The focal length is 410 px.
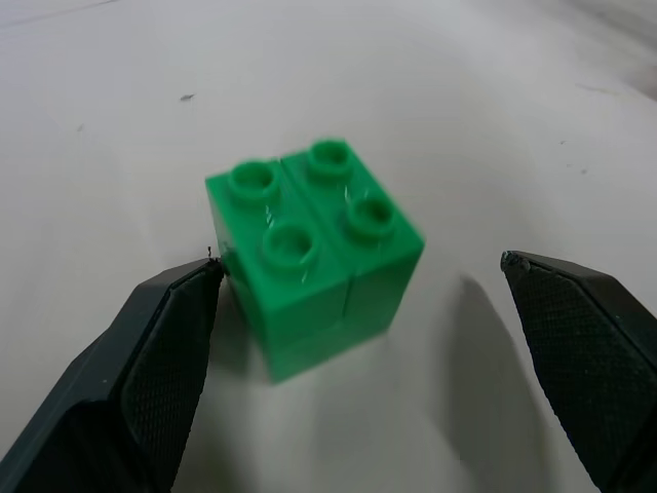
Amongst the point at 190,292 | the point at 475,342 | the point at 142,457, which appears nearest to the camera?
the point at 142,457

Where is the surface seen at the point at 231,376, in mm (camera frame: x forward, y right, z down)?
(97, -23, 31)

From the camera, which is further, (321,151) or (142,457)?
(321,151)

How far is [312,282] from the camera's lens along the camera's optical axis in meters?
0.076

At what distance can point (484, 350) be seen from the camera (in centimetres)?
10.4

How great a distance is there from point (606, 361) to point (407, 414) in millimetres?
45

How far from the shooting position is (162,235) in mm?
119

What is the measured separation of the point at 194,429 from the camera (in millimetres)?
88

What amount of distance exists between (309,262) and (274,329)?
1.4 centimetres

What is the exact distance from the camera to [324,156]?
10.0cm

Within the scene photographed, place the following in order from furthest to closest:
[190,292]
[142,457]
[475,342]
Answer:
[475,342], [190,292], [142,457]

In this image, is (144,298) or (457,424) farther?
(457,424)

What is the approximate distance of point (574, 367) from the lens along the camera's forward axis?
0.072 metres

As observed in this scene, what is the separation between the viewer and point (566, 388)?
7.4cm

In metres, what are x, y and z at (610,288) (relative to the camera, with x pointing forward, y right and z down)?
(0.071, 0.050, 0.007)

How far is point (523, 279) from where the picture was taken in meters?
0.091

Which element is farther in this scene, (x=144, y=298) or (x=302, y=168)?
(x=302, y=168)

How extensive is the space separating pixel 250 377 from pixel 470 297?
2.48 inches

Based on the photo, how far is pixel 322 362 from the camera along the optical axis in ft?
0.327

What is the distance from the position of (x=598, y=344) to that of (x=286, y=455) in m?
0.065

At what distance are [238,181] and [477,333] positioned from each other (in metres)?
0.073

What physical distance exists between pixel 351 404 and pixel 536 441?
4.2 cm

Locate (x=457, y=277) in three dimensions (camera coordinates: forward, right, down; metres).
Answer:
(0.116, 0.037, 0.008)
